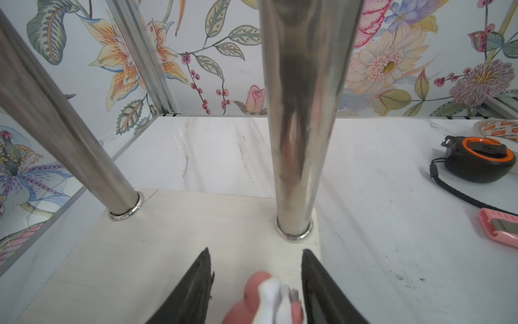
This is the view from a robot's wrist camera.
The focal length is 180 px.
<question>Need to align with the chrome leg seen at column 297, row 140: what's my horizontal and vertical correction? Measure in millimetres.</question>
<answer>right: 20 mm, then up: 56 mm</answer>
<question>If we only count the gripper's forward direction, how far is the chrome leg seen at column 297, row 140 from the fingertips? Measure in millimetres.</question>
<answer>roughly 18 mm</answer>
